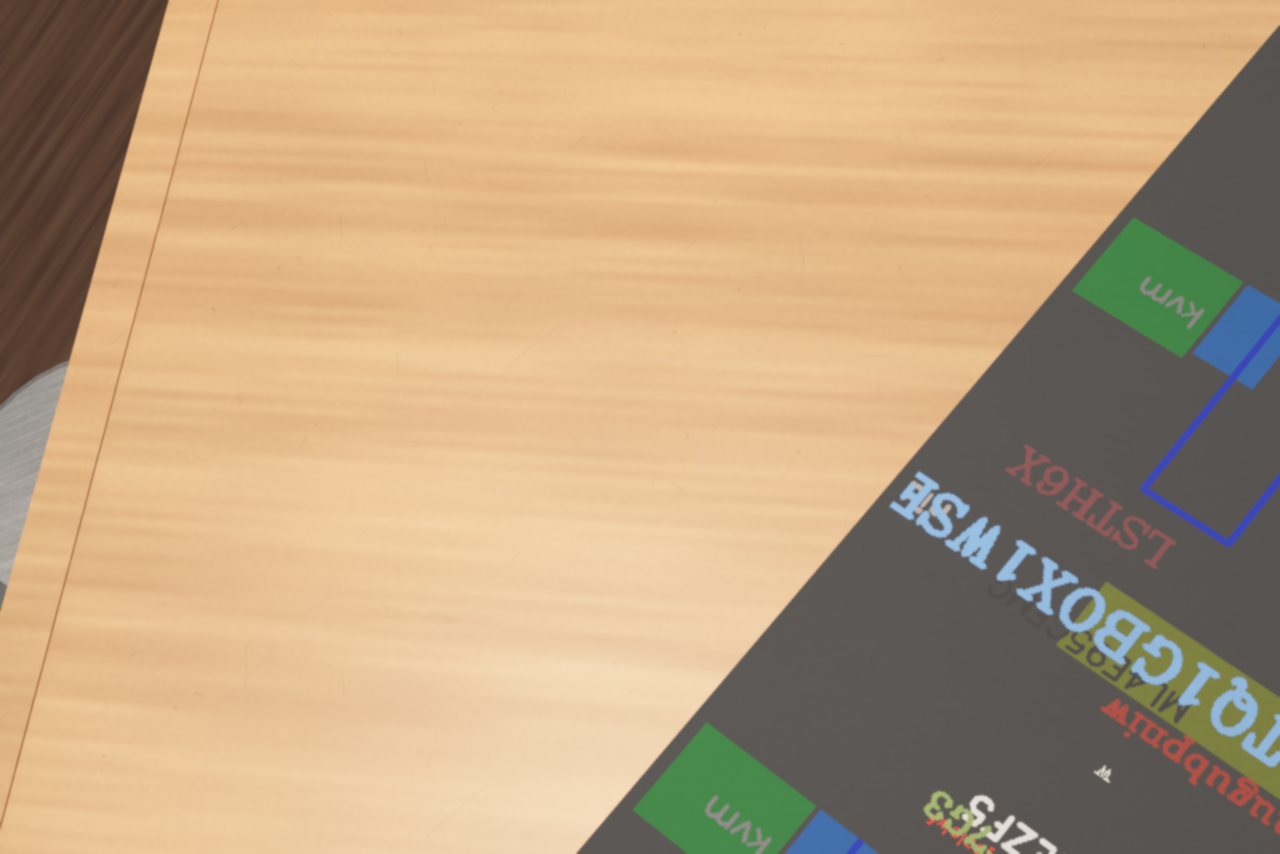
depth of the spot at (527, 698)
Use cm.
24.8 centimeters
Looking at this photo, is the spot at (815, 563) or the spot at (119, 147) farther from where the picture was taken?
The spot at (119, 147)
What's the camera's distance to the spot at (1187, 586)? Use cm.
23.1 centimeters
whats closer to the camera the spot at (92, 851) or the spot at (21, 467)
The spot at (92, 851)
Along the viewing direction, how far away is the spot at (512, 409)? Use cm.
26.5 centimeters
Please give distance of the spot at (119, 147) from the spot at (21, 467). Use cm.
21.2 centimeters
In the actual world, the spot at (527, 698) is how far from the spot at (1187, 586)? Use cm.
7.5 centimeters
